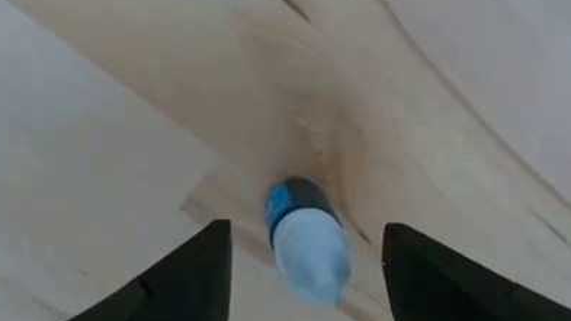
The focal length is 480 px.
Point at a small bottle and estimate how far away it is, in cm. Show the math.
Location: (307, 238)
Opposite edges: (274, 253), (345, 231)
Apparent size = sqrt((345 - 274)^2 + (253 - 231)^2) = 74 px
Real size: about 1.8 cm
Depth = focal length * real size / apparent size = 480 * 1.8 / 74 = 11.7 cm
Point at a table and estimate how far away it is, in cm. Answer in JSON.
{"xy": [18, 70], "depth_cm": 11.9}
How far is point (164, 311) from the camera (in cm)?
6.6
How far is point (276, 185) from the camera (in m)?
0.131
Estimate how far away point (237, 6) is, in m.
0.118
